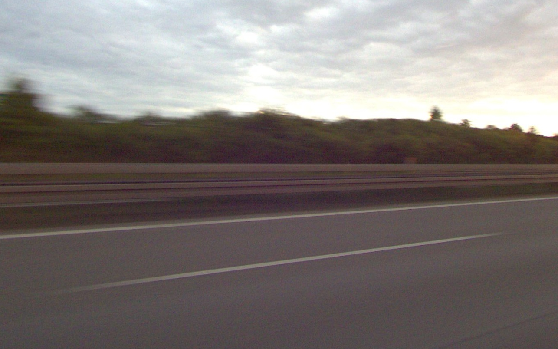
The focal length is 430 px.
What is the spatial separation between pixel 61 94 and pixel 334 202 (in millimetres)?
43342

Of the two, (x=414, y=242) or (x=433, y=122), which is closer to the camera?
(x=414, y=242)

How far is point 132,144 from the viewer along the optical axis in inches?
1389

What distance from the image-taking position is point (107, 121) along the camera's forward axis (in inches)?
1530

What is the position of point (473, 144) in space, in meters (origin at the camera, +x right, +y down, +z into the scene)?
(30.33, -4.50, 65.81)

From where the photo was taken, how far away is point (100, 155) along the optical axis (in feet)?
125

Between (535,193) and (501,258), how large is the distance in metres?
12.7

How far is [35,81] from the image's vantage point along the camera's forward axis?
105ft

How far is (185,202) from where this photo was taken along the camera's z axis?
11944mm

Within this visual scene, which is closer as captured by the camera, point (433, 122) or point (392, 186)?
point (392, 186)

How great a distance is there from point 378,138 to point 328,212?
44076 mm

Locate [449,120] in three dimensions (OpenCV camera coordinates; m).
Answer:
(27.41, -8.38, 67.83)

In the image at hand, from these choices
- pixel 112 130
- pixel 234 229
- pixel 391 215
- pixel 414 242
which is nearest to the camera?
pixel 414 242

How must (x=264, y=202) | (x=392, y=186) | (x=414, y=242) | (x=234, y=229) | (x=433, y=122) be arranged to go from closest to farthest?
(x=414, y=242)
(x=234, y=229)
(x=264, y=202)
(x=392, y=186)
(x=433, y=122)

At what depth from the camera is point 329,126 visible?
56929 mm

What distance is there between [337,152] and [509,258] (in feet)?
134

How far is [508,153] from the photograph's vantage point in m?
63.9

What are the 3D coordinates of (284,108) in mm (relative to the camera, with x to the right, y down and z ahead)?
(642, -6904, 46271)

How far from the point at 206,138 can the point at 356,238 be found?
32.7 meters

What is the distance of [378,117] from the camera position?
60932 mm

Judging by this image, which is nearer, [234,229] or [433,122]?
[234,229]

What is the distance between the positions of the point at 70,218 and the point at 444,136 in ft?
189

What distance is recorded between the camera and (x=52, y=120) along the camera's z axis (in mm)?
33348
